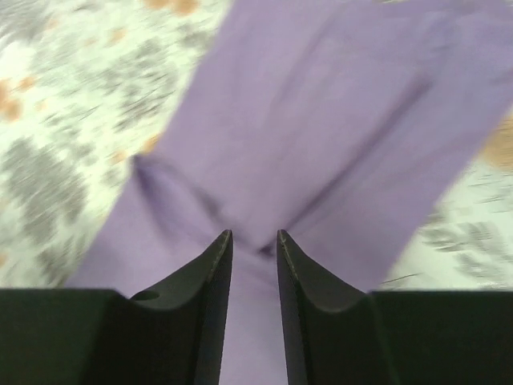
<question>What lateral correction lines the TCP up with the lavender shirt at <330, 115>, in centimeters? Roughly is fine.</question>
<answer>Right 6 cm.</answer>
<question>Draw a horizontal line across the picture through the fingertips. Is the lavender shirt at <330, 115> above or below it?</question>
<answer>Above.</answer>
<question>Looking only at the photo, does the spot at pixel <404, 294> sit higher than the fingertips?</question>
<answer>No.</answer>
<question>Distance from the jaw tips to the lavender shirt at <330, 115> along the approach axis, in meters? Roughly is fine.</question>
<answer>Approximately 0.14 m.</answer>
